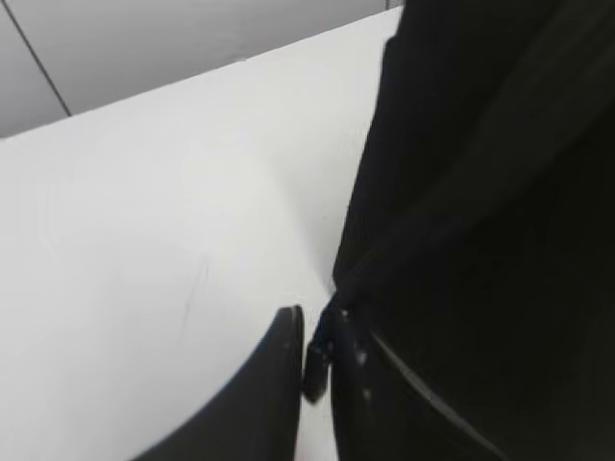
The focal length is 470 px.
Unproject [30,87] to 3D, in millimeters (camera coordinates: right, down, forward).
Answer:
(-268, -124, 456)

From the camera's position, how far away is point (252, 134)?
0.382 meters

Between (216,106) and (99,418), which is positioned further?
(216,106)

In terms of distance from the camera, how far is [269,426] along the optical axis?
7.0 centimetres

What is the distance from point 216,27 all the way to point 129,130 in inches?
7.71

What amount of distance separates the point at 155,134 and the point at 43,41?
0.558 feet

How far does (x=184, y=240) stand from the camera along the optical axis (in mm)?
302

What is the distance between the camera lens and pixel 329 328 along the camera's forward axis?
0.105 m

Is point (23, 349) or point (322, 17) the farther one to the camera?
point (322, 17)

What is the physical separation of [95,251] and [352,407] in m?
0.264

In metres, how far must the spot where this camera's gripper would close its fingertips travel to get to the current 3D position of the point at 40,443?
0.186

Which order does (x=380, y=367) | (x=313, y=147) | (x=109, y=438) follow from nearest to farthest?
(x=380, y=367) < (x=109, y=438) < (x=313, y=147)

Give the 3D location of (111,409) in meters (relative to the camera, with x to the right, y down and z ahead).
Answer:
(-0.098, 0.096, 0.236)

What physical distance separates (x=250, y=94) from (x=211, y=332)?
23.2cm

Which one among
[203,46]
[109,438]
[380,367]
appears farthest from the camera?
[203,46]

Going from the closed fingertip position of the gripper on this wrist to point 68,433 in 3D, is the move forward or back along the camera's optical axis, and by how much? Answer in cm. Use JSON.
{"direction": "forward", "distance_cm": 11.0}

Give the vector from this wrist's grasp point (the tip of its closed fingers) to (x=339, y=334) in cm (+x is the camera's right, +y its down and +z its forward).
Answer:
(0.4, -0.7, -1.9)

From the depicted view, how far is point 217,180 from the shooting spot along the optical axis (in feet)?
1.124

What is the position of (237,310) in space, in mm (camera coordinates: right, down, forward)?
(-42, 54, 272)

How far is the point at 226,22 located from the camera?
0.516m

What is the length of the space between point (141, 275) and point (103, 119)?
0.167 m

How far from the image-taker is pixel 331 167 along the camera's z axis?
14.21 inches

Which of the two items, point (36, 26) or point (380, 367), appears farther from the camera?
point (36, 26)

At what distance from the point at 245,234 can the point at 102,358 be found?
0.110 meters

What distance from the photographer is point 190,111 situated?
15.48 inches

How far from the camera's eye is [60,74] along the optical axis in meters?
0.465

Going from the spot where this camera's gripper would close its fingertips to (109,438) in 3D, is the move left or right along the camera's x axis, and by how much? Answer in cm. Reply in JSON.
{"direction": "left", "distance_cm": 9.8}
